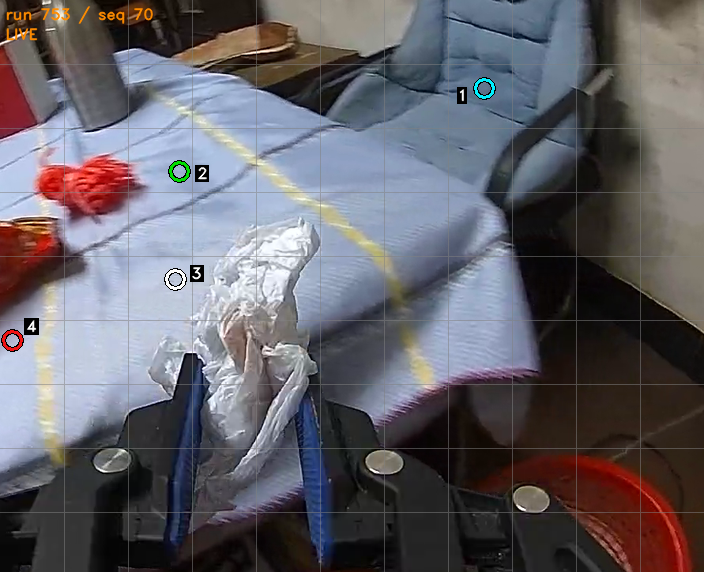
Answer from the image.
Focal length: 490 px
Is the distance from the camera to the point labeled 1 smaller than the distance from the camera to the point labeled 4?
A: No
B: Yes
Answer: A: No
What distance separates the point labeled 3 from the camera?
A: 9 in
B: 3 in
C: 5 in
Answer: A: 9 in
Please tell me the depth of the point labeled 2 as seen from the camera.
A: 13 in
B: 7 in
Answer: A: 13 in
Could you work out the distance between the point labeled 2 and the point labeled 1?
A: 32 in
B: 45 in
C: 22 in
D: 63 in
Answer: A: 32 in
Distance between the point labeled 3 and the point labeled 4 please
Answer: 4 in
